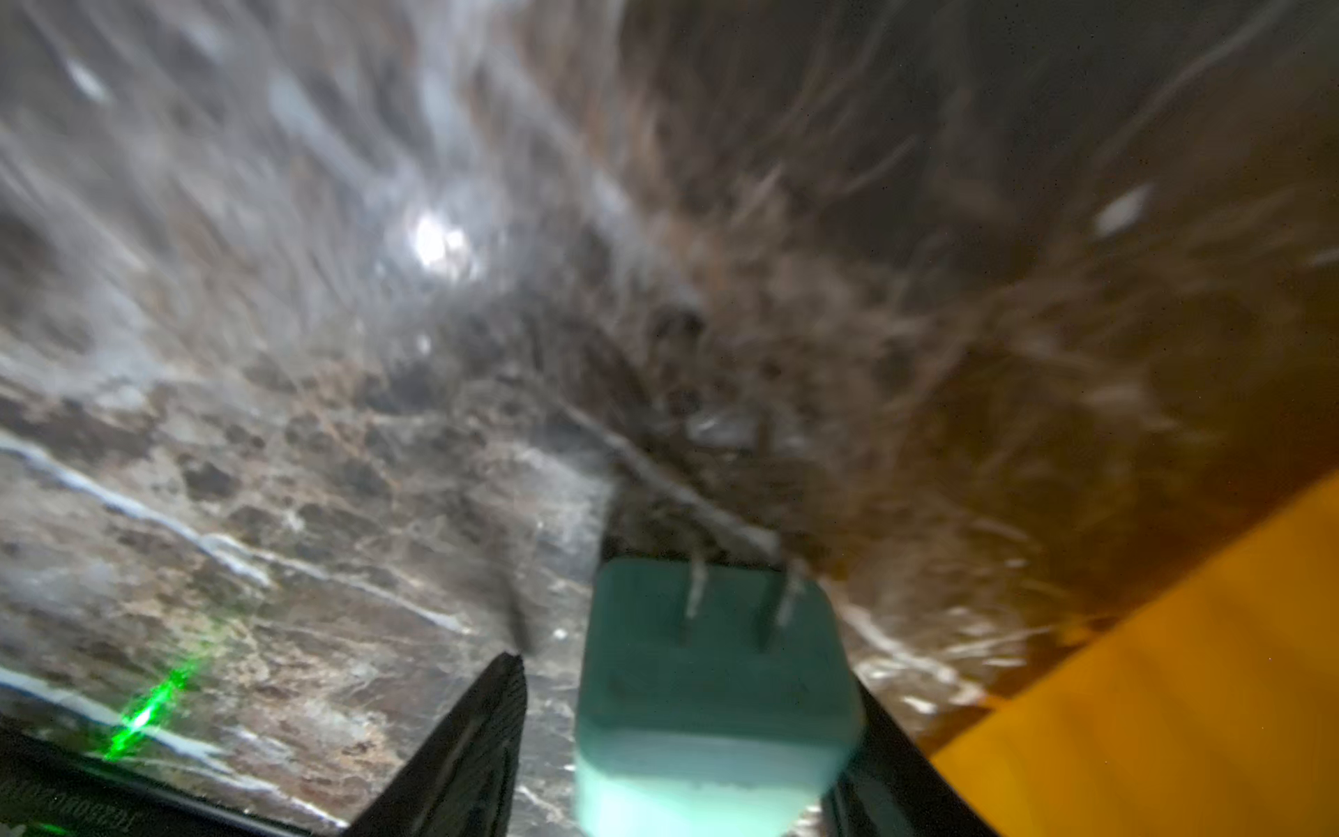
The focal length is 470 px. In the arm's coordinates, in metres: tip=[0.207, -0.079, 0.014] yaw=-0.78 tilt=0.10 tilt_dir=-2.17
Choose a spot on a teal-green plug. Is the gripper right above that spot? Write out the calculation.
Teal-green plug: at (713, 689)
Where the gripper would land: (660, 674)
Offset right in the image ≈ 0.007 m
Offset up in the image ≈ 0.024 m (measured parallel to the ground, though from here the point appears below the landing spot)
Image right, in the arm's axes = (cos(yaw), sin(yaw)) = (cos(-0.78), sin(-0.78)) = (0.711, -0.703)
Image up, in the arm's axes = (-sin(yaw), cos(yaw)) = (0.703, 0.711)
Move = offset right × image right + offset up × image up = 0.007 × (0.711, -0.703) + 0.024 × (0.703, 0.711) = (0.022, 0.012) m
Target = tip + move = (0.207, -0.079) + (0.022, 0.012) = (0.229, -0.067) m
Length of the move = √(0.022² + 0.012²) = 0.025 m
Lined up (within 0.02 m)? 0.025 ≥ 0.02, so no
